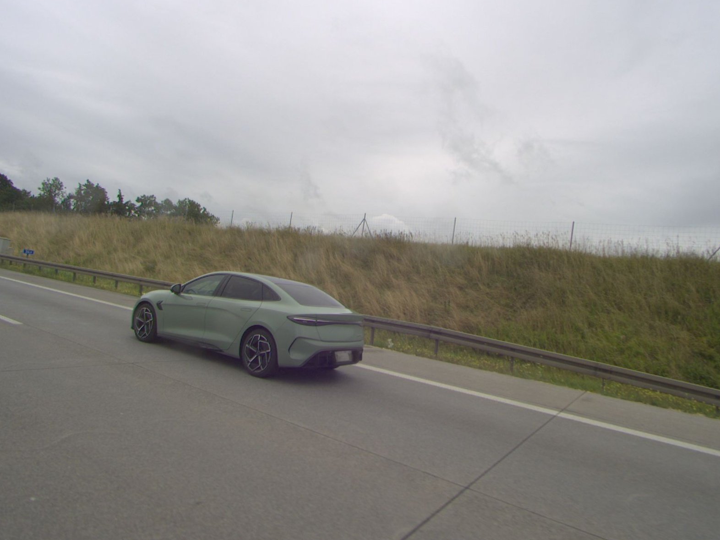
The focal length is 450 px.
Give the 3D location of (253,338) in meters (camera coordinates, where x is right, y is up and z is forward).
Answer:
(-1.56, -0.97, 6.71)

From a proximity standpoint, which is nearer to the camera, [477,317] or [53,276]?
[477,317]

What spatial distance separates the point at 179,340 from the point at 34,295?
8.86 m

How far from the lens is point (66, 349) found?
6.77m

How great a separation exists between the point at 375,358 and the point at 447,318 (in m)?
10.4

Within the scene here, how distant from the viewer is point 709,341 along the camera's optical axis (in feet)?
39.5

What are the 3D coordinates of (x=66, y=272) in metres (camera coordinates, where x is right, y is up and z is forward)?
(-16.00, -0.16, 25.28)

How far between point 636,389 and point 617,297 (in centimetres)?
634

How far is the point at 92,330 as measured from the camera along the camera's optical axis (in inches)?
353

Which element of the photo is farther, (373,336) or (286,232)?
(286,232)

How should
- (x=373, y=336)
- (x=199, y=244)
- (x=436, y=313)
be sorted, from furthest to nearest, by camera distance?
(x=199, y=244)
(x=436, y=313)
(x=373, y=336)

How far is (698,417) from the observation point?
7800mm

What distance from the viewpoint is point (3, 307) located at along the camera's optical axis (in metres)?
10.3

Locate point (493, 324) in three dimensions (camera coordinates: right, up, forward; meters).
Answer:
(4.44, -1.73, 14.76)

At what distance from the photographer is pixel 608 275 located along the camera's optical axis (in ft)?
50.9

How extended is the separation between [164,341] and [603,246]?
50.9 ft

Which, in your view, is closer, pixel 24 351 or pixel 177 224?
pixel 24 351

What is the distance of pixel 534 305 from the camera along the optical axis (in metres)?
15.2

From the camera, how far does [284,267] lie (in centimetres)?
2255

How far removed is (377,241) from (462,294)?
6.56m

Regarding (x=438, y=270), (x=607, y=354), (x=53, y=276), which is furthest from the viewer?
(x=53, y=276)

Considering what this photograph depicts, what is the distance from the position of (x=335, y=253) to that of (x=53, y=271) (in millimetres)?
16043

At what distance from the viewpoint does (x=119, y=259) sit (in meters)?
29.2
